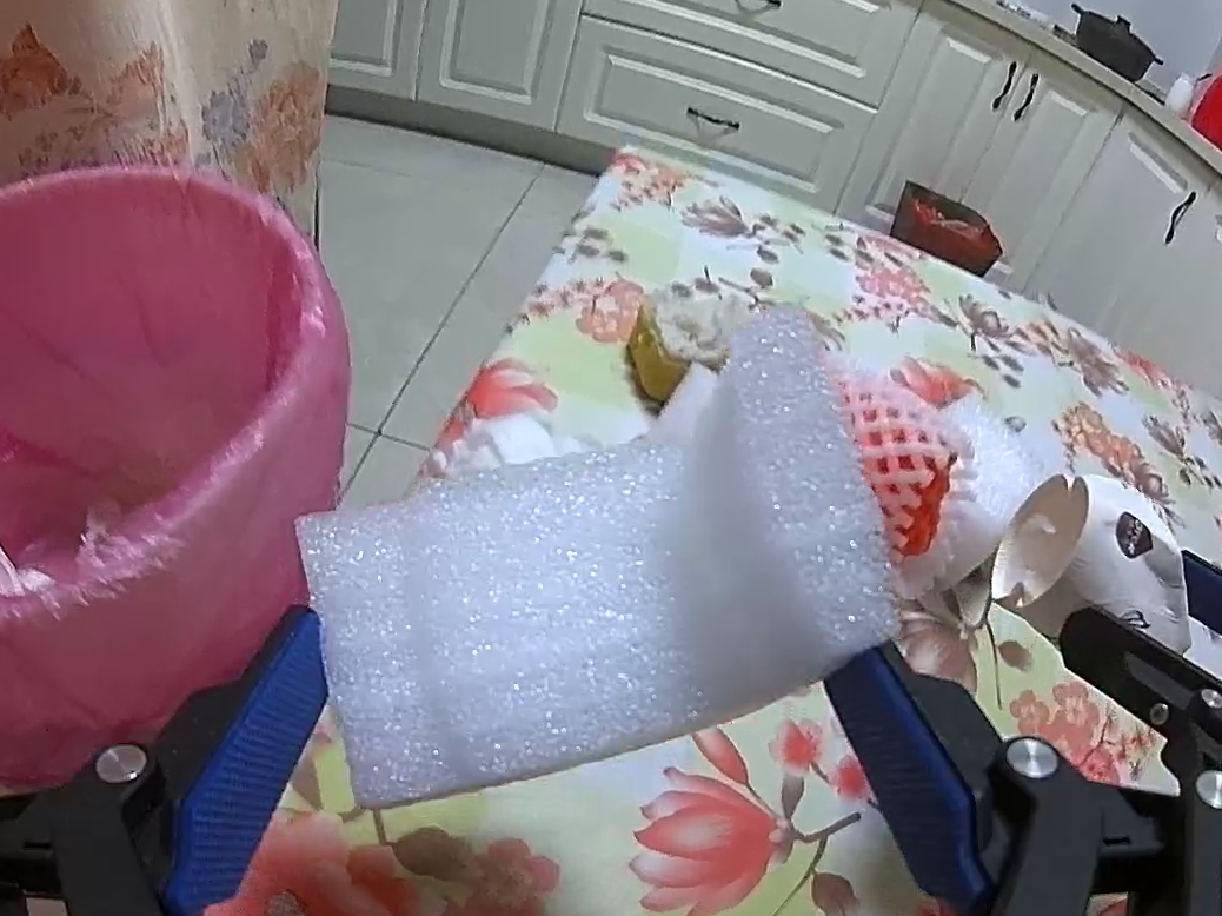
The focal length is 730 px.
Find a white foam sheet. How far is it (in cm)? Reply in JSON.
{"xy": [577, 609], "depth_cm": 11.5}
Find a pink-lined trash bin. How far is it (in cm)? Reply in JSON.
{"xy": [119, 354], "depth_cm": 32.9}
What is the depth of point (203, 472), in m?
0.171
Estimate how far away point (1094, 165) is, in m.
1.398
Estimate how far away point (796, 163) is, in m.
1.635
